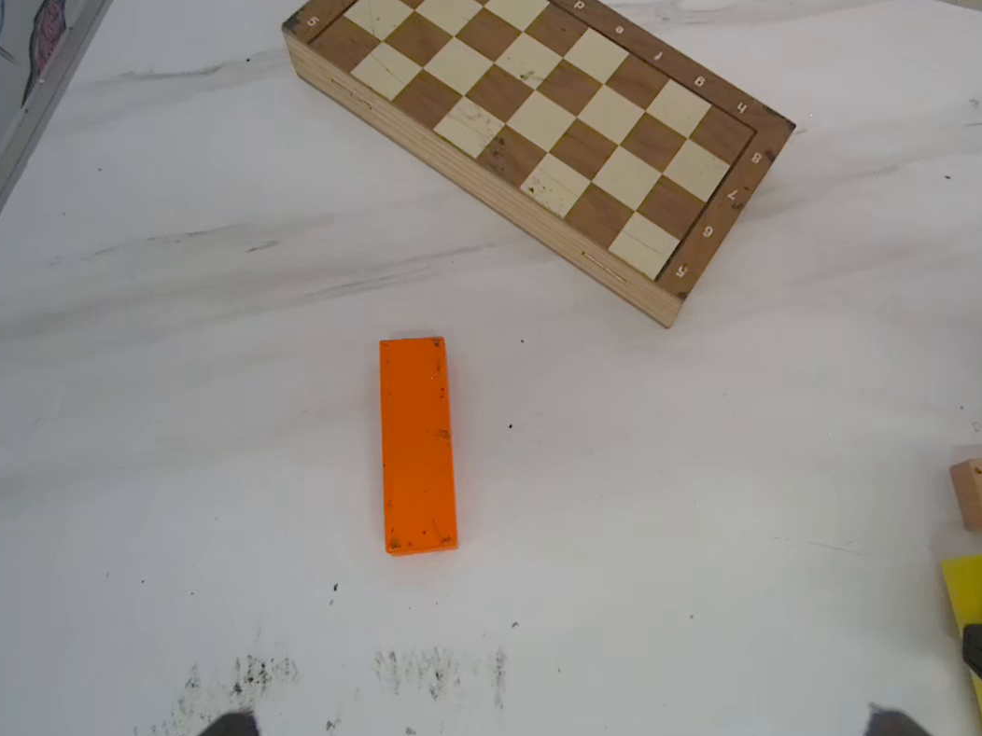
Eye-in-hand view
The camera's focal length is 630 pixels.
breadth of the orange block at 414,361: 1.1 inches
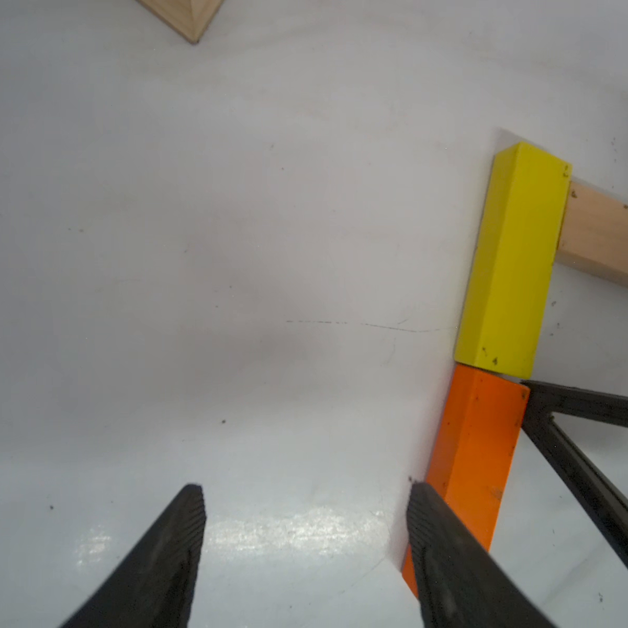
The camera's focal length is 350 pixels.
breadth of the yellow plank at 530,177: 1.2 inches
